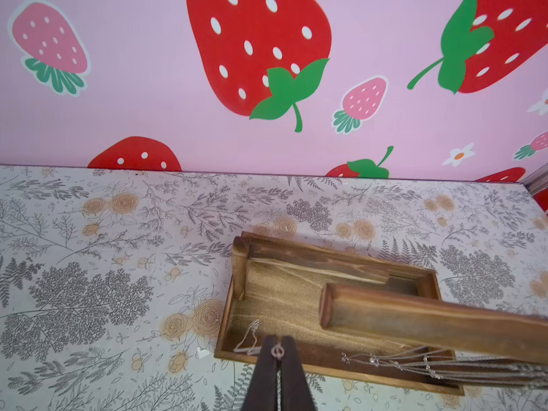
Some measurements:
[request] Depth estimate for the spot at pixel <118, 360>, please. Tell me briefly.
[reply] Maybe 0.269 m.
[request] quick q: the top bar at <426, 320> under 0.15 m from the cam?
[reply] yes
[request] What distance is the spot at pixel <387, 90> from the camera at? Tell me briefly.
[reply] The depth is 0.350 m.
